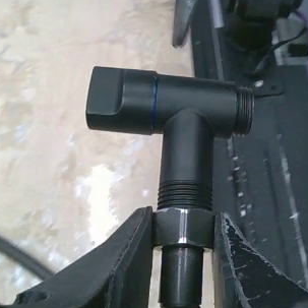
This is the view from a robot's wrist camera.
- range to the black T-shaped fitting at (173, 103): 15 cm.
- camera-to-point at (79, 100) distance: 54 cm.
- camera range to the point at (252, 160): 49 cm.
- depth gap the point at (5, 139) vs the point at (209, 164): 37 cm.
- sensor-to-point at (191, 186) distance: 14 cm.
